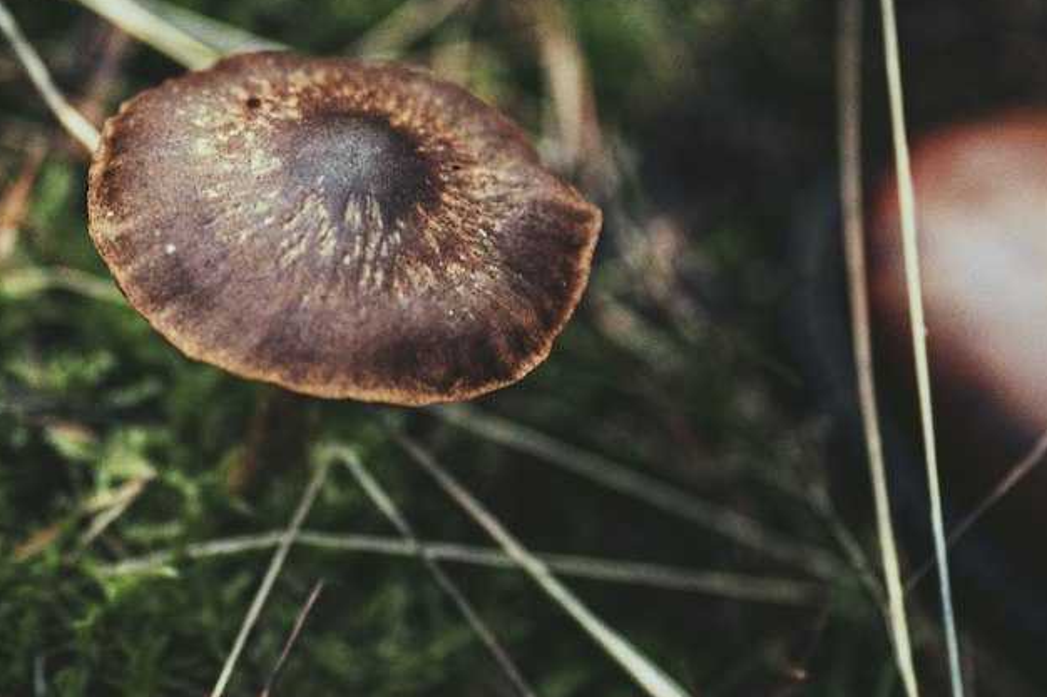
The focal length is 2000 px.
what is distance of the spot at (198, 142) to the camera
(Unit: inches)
The depth is 6.1 inches.

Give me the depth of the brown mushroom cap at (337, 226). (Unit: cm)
Maybe 14.9 centimetres.

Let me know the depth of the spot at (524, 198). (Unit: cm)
The spot at (524, 198) sits about 15.8 centimetres away.

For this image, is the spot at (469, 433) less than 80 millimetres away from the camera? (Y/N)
N.

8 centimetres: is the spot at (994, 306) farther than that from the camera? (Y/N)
Y.

